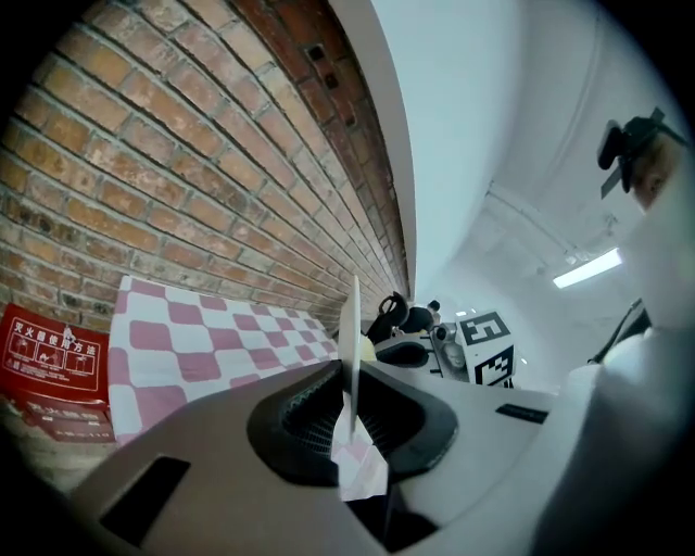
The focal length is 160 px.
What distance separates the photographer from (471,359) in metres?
0.137

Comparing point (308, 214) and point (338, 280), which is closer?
point (308, 214)

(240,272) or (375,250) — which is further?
(375,250)

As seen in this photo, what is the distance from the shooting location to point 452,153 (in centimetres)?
48.4

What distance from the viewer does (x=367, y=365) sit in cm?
9.5

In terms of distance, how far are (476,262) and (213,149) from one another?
3.709m

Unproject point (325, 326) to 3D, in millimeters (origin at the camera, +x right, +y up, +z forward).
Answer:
(-148, -338, 1151)

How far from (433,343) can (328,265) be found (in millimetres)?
564

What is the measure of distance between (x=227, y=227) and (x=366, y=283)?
929mm

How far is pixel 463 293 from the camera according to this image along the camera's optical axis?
9.034ft

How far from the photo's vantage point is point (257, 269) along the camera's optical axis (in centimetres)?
48.0

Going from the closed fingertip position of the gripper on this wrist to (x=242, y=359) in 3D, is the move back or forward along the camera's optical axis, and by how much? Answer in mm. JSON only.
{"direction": "forward", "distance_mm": 226}

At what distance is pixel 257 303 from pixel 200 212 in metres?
0.379

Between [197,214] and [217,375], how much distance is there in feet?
1.117

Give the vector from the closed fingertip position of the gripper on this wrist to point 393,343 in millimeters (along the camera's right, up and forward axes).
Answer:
(62, -42, 119)

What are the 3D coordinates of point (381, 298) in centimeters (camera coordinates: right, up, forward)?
(37.7, -19.7, 170.0)

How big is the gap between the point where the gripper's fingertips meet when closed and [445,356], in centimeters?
14.3

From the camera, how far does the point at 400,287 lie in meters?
1.917

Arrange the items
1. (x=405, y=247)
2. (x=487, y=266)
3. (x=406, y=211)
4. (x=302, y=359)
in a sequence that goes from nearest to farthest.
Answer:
(x=302, y=359)
(x=406, y=211)
(x=405, y=247)
(x=487, y=266)

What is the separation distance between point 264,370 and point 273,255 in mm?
332

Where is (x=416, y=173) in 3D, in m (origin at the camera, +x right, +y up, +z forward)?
(0.219, 0.330, 0.436)

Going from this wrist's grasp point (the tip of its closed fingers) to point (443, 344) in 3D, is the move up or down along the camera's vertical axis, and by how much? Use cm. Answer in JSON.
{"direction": "down", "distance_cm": 3.3}

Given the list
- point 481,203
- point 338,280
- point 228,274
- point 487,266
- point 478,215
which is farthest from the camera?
point 487,266

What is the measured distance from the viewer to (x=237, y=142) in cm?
23.4

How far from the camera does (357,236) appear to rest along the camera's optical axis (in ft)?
2.340

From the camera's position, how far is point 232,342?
353mm

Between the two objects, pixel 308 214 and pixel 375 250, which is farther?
pixel 375 250
